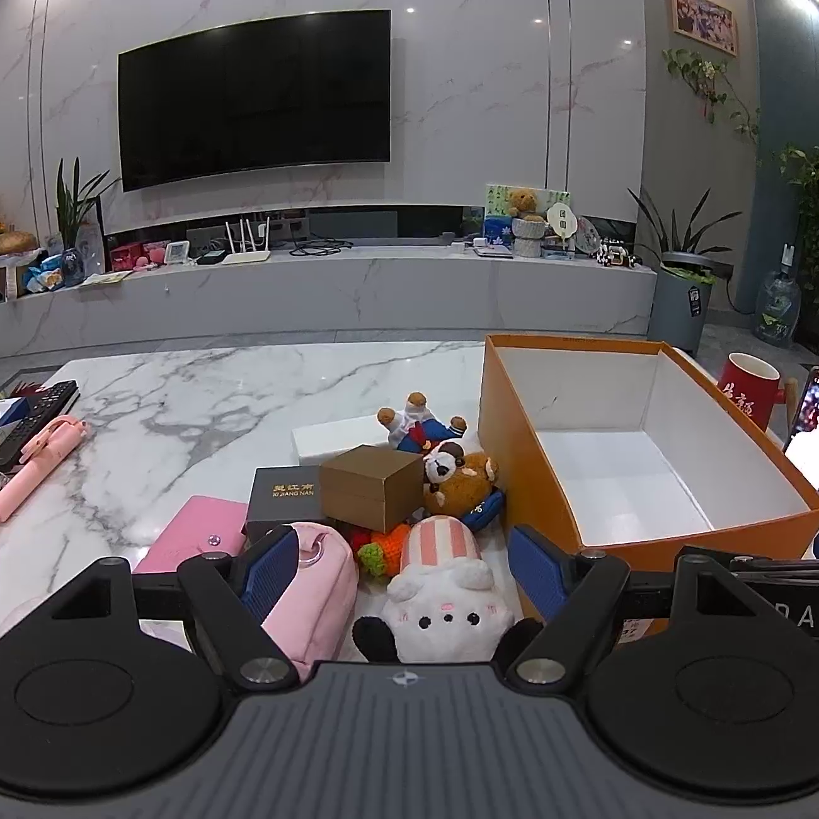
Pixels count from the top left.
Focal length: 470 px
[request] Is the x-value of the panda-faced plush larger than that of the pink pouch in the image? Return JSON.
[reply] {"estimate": "yes"}
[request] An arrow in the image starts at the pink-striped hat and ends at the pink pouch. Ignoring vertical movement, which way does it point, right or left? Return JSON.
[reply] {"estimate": "left"}
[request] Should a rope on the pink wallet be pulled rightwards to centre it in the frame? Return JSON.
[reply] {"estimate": "yes"}
